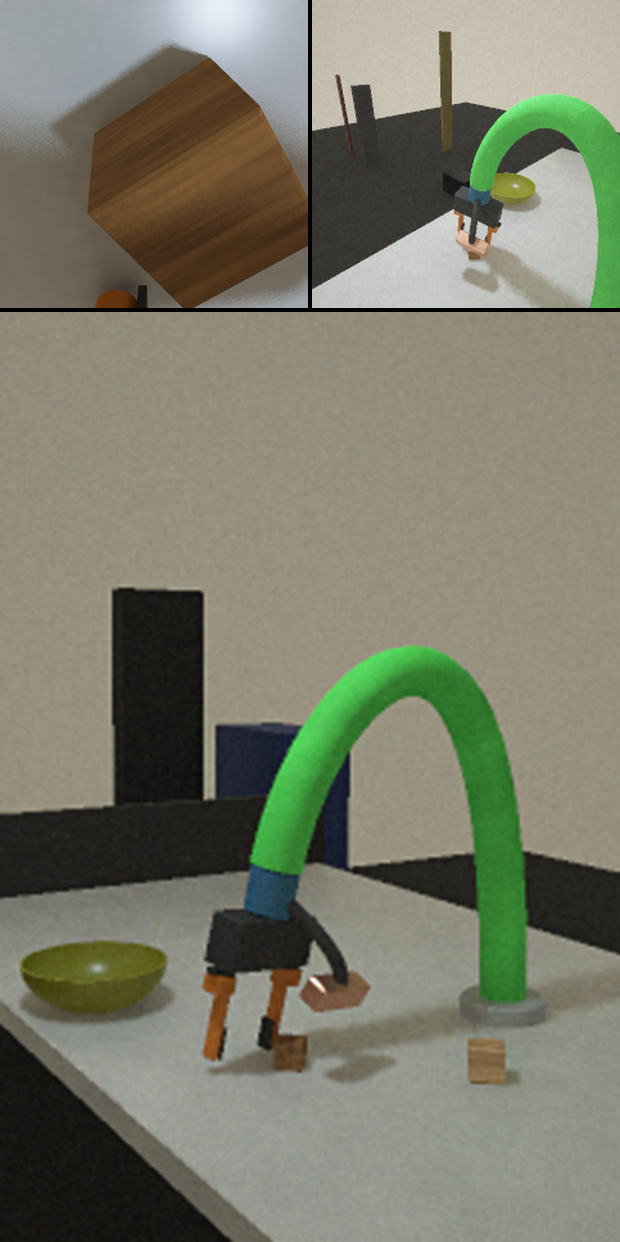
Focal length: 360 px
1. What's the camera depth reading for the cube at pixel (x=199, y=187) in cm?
4.6 centimetres
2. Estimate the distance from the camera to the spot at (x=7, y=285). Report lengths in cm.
8.5 centimetres
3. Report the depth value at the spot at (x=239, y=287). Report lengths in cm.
9.4 centimetres
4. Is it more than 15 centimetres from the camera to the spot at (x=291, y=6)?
No
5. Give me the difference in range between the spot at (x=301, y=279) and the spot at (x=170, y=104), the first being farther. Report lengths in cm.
3.9 centimetres
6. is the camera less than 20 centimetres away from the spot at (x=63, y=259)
Yes
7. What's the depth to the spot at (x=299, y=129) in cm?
7.3 centimetres
